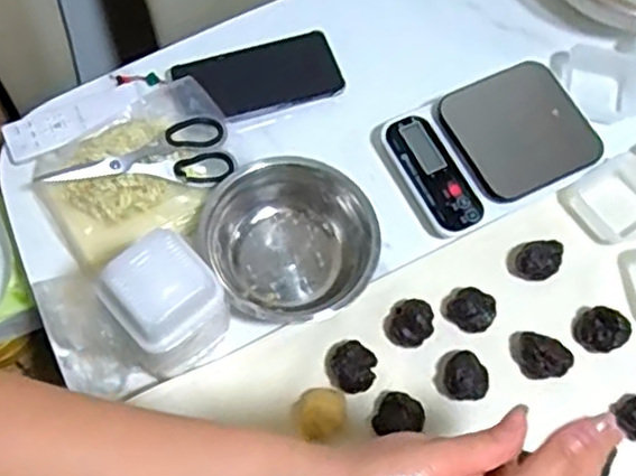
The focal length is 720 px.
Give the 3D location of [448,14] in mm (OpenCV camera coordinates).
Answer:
(129, -224, 763)

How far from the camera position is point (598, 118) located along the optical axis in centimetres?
73.9

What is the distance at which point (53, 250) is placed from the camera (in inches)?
24.95

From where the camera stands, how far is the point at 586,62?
76.0cm

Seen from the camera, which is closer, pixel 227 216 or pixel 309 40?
pixel 227 216

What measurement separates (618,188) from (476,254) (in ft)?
0.497

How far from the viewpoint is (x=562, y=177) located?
682 mm

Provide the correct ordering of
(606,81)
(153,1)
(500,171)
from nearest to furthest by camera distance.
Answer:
1. (500,171)
2. (606,81)
3. (153,1)

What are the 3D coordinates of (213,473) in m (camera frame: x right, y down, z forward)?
(-0.049, 0.110, 0.324)

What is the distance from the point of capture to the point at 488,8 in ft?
2.533

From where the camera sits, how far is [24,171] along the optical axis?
663 mm

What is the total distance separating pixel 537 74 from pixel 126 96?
15.30 inches

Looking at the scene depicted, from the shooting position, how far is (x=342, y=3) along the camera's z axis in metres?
0.757

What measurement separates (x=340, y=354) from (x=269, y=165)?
0.178 meters

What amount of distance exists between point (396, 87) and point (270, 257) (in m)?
0.218

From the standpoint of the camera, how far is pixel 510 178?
67.5 cm

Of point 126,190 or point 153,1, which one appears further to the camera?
point 153,1

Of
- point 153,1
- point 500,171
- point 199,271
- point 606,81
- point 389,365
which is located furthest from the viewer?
point 153,1

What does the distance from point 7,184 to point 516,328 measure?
1.599 ft

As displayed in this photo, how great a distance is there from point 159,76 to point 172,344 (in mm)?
317

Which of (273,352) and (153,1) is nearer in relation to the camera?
(273,352)

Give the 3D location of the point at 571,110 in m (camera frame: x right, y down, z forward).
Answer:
(0.231, -0.116, 0.698)

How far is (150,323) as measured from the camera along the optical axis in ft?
1.566
